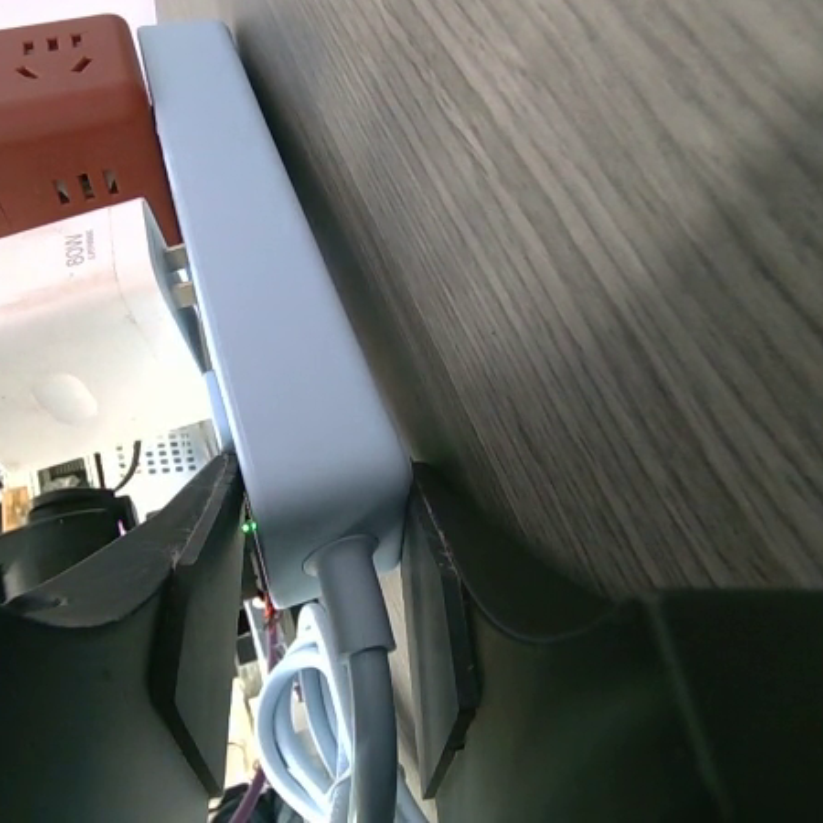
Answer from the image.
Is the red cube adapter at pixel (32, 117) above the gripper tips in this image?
Yes.
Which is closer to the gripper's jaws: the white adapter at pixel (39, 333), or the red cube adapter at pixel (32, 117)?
Between the white adapter at pixel (39, 333) and the red cube adapter at pixel (32, 117), the closer to the fingers is the white adapter.
